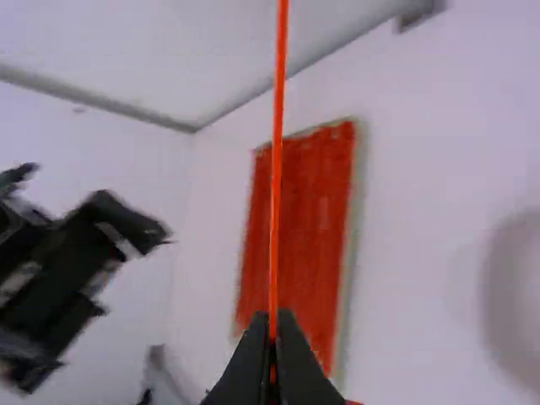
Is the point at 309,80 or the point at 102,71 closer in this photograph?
the point at 309,80

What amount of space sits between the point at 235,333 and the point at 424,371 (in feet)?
1.27

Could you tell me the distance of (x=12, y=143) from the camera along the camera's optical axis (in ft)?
2.48

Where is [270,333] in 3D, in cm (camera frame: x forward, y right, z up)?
(7.9, 0.0, -3.1)

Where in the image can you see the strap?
(277, 169)

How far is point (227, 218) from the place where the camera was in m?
0.74

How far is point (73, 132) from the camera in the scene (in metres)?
0.82

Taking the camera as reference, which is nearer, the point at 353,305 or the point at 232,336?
the point at 353,305

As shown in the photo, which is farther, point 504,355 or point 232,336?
point 232,336

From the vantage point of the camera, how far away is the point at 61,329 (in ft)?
0.78

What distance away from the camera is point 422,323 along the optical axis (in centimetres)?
33.1

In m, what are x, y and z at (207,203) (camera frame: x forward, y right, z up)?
(0.854, -0.162, 0.007)

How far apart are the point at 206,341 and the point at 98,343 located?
315 millimetres

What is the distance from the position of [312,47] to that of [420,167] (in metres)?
0.30

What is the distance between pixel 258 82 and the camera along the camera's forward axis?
2.243ft

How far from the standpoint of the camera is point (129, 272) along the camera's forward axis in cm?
87.5

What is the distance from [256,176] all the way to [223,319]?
11.93 inches

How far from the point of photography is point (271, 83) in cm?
68.3
